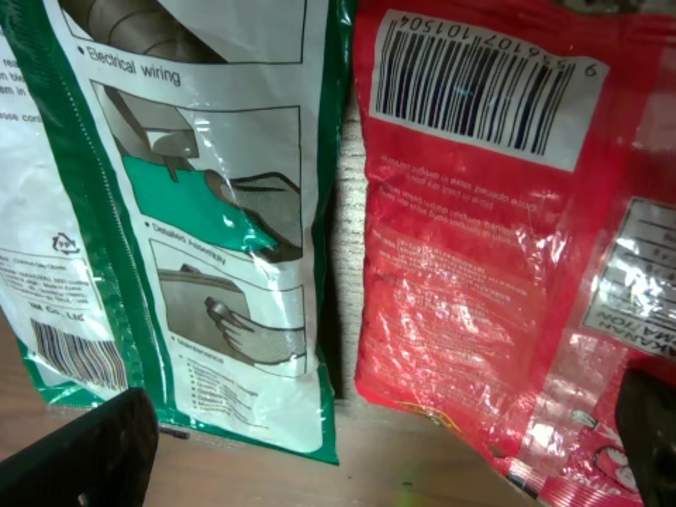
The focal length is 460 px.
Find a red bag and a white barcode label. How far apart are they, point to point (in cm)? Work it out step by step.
Red bag: pixel (599, 145), depth ≈ 7.9 cm
White barcode label: pixel (471, 85), depth ≈ 8.3 cm
Difference across the image ≈ 2.5 cm
Depth difference = 8.3 - 7.9 = 0.4 cm
Straight-line distance = sqrt(difference across the image^2 + depth difference^2) = sqrt(2.5^2 + 0.4^2) = 2.5 cm
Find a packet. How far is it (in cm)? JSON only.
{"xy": [133, 159], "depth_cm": 10.7}
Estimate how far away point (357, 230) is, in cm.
14.1
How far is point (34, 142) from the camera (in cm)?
11.5
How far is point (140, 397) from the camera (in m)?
0.086
